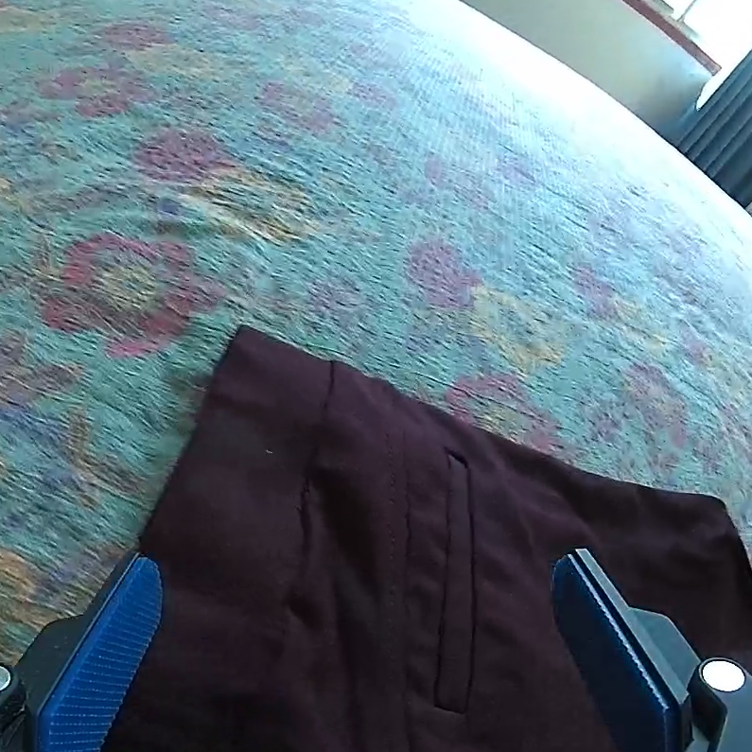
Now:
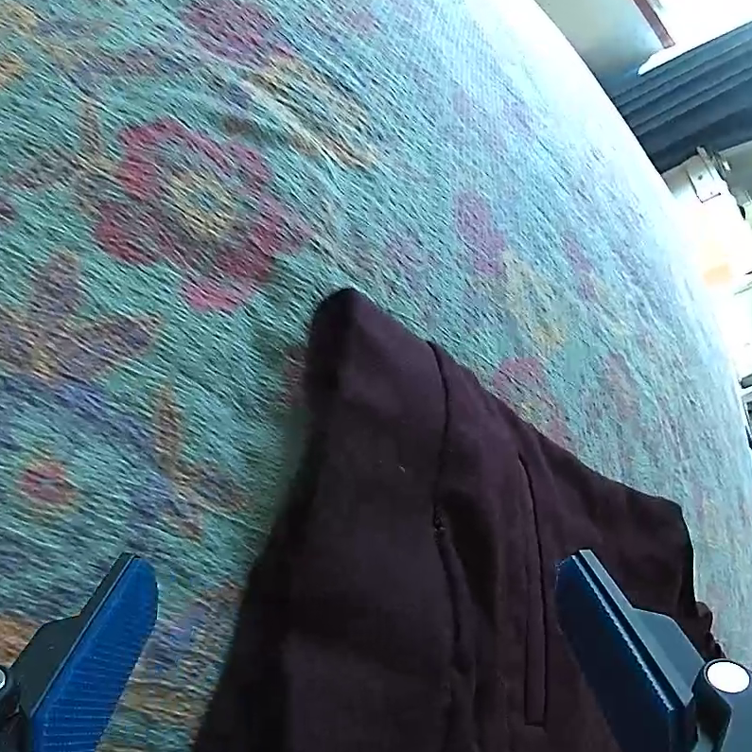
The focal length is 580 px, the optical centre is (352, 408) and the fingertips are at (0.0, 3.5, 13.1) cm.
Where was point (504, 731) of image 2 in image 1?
[395, 708]
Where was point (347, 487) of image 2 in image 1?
[208, 465]
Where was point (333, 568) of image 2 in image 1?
[194, 531]
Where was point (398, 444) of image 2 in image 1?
[266, 431]
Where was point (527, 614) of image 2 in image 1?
[443, 596]
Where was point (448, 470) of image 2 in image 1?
[322, 452]
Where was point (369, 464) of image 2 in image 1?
[231, 448]
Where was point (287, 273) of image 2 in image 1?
[199, 326]
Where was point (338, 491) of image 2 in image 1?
[198, 468]
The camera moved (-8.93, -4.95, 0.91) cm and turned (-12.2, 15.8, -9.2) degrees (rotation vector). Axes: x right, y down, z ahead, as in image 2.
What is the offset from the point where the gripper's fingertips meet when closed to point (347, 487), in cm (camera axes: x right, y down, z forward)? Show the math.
Match in image 1: (208, 465)
Lens distortion: small
With the camera's turn undone = (208, 465) rotated by (12.2, -15.8, 9.2) degrees = (21, 299)
Parallax in x = 21 - 347 = -326 px
Pixels from centre = 21 - 352 = -331 px
Depth = (focal length · move right - pixels from centre · move ahead) / parallax = (580 · (-8.93) - (-331) · 0.91) / (-326) = (-5179.4 - (-301.21)) / (-326) = -4878.19 / (-326) = 15.0 cm
Right of the camera = (x - centre x) · depth / focal length = (347 - 352) · 15.0 / 580 = -0.1 cm
Down from the camera = (y - centre y) · depth / focal length = (487 - 408) · 15.0 / 580 = 2.0 cm
From the fingertips = (right, down, depth) - fingertips = (-0.1, 2.0, 15.0) - (0.0, 3.5, 13.1) = (-0.1, -1.5, 1.9) cm
If I closed now, would that point be between the fingertips? no
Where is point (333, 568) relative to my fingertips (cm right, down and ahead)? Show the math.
Match in image 1: (194, 531)
Lens distortion: small
With the camera's turn undone = (194, 531) rotated by (12.2, -15.8, 9.2) degrees = (-2, 370)
Parallax in x = -2 - 333 = -335 px
Pixels from centre = -2 - 352 = -354 px
Depth = (focal length · move right - pixels from centre · move ahead) / parallax = (580 · (-8.93) - (-354) · 0.91) / (-335) = (-5179.4 - (-322.14)) / (-335) = -4857.26 / (-335) = 14.5 cm
Right of the camera = (x - centre x) · depth / focal length = (333 - 352) · 14.5 / 580 = -0.5 cm
Down from the camera = (y - centre y) · depth / focal length = (568 - 408) · 14.5 / 580 = 4.0 cm
From the fingertips = (right, down, depth) - fingertips = (-0.5, 4.0, 14.5) - (0.0, 3.5, 13.1) = (-0.5, 0.5, 1.4) cm
If I closed now, would that point be between the fingertips? maybe
